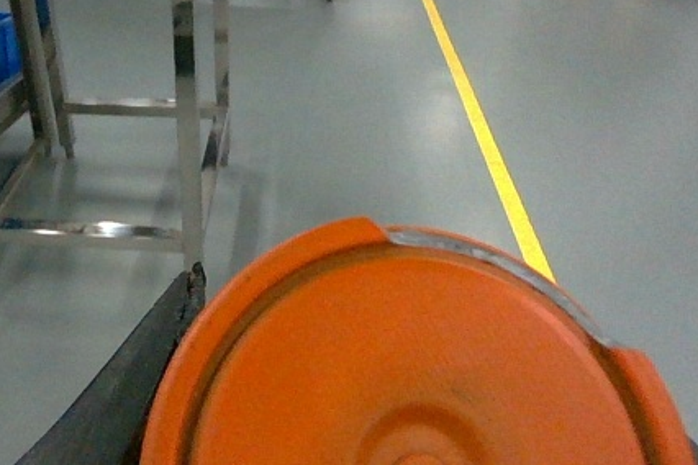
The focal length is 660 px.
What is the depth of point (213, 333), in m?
0.070
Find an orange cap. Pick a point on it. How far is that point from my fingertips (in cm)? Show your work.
Where the fingertips would meet: at (329, 290), depth ≈ 10.1 cm
Orange cap: at (415, 390), depth ≈ 6.9 cm
Forward = object depth − fingertip depth = 6.9 − 10.1 = -3.2 cm
Right of the fingertips ≈ 0.6 cm
Down from the fingertips ≈ 0.3 cm
Total distance = √(forward² + right² + down²) = √((-3.2)² + 0.6² + 0.3²) = 3.3 cm
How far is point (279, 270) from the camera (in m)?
0.071
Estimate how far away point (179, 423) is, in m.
0.068
